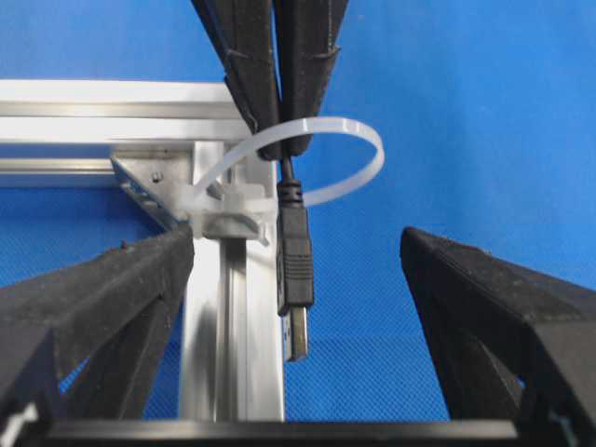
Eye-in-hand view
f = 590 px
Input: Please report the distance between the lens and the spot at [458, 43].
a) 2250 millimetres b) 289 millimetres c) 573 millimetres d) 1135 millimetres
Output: b)
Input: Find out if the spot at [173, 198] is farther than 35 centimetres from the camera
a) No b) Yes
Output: a)
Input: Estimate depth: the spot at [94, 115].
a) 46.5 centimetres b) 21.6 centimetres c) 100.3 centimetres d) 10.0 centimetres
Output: b)
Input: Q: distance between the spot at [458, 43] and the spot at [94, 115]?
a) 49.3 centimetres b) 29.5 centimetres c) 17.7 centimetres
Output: c)
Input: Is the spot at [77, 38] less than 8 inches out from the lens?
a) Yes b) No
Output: b)
